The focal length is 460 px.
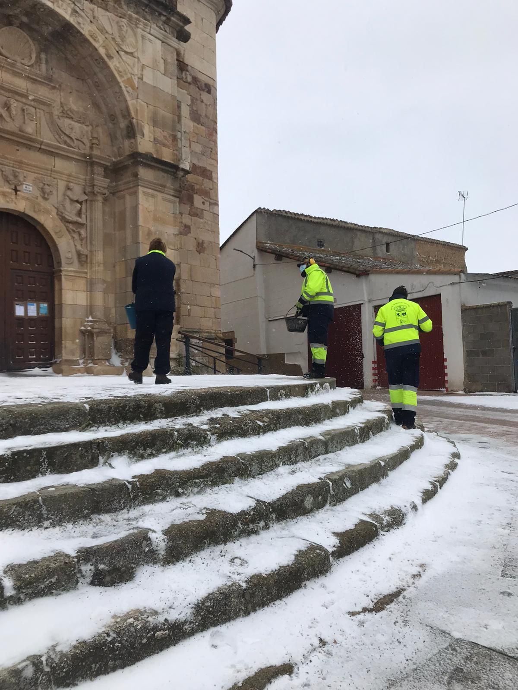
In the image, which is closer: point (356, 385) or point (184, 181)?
point (184, 181)

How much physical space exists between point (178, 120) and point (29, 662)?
29.0ft

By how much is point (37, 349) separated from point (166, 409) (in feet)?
16.6

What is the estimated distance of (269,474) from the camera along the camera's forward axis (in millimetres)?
2803

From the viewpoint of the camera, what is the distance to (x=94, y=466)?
2340 millimetres

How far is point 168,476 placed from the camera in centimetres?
233

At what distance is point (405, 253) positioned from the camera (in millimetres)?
21672

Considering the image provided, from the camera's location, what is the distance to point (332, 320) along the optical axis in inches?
247

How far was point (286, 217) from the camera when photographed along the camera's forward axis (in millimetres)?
18328

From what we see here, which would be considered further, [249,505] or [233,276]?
[233,276]

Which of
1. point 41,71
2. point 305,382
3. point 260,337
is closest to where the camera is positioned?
point 305,382

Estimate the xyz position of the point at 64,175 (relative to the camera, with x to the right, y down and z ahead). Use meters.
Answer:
(-3.11, -2.72, 7.39)

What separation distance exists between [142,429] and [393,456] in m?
2.06

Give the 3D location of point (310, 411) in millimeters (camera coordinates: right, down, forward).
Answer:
(418, 541, 3764)

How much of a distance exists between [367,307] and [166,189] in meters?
8.38

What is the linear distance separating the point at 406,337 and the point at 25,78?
676cm

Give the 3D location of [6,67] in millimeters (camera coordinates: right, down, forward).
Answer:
(-3680, -4051, 6719)

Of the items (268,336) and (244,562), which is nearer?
(244,562)

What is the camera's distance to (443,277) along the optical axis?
13.0 metres

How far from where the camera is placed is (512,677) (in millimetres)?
1573

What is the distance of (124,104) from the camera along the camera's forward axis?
767 cm

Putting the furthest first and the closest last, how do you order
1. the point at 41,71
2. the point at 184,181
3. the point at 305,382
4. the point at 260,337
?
the point at 260,337 → the point at 184,181 → the point at 41,71 → the point at 305,382

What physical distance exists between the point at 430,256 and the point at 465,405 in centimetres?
1497
